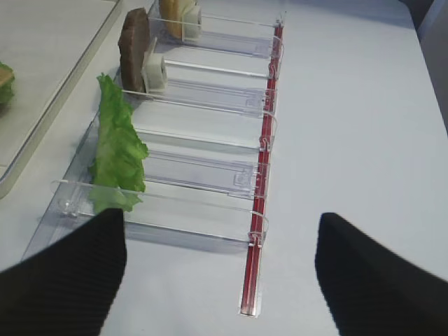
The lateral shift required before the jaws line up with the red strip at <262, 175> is 3.9 centimeters to the right.
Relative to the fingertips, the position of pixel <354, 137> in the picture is higher.
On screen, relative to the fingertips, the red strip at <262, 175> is higher.
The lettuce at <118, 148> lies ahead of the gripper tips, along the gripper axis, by 14.5 centimeters.
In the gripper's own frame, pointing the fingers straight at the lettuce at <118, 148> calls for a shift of 8.2 centimeters to the left and 2.3 centimeters down.
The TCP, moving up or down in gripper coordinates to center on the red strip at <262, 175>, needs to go 7.4 centimeters down.
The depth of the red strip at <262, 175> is 34.2 centimeters.
